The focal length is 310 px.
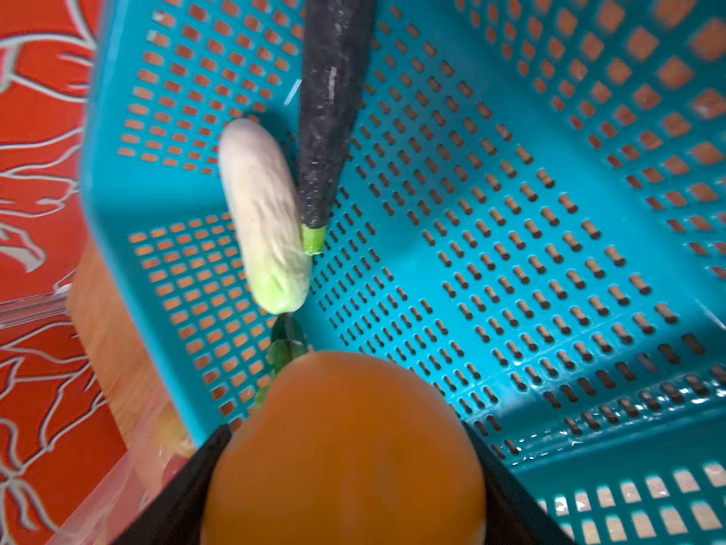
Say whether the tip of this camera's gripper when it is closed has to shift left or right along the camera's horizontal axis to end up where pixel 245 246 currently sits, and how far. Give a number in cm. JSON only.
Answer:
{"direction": "left", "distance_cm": 7.4}

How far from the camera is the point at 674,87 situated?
89mm

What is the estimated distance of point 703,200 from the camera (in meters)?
0.110

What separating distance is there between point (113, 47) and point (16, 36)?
8.84 inches

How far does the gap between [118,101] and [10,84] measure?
0.244m

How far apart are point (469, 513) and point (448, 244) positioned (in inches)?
5.43

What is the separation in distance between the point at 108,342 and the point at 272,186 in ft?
1.655

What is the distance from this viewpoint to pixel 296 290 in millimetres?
208

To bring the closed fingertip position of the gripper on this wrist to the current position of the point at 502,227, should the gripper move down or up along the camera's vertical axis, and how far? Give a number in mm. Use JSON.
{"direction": "up", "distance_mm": 71}

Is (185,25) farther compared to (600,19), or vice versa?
(185,25)

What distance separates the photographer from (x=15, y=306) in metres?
0.535

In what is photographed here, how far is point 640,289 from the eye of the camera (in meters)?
0.152

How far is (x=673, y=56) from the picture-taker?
8.3 centimetres

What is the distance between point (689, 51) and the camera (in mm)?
79

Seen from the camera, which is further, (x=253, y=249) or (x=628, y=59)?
(x=253, y=249)

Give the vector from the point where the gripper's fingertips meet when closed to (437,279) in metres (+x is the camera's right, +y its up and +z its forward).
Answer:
(0.053, 0.043, 0.100)

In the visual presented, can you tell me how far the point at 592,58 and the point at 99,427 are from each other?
0.831 metres

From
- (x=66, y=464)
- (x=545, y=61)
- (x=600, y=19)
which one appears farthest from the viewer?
(x=66, y=464)

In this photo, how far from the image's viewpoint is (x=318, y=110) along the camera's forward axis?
0.576 ft

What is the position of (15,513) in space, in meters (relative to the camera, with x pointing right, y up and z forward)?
(-0.550, -0.357, 0.455)

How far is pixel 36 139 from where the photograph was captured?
1.066ft

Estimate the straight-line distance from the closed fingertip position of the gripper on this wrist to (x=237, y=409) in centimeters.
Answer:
12.4

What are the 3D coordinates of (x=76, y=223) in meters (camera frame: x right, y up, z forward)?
(-0.467, 0.075, 0.463)

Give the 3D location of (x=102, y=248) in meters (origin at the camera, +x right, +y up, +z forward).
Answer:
(-0.178, 0.016, 0.195)

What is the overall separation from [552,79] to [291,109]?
165 millimetres

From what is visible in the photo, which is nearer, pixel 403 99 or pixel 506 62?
pixel 506 62

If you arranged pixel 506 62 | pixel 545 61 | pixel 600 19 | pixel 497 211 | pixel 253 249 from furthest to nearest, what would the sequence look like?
1. pixel 253 249
2. pixel 497 211
3. pixel 506 62
4. pixel 545 61
5. pixel 600 19
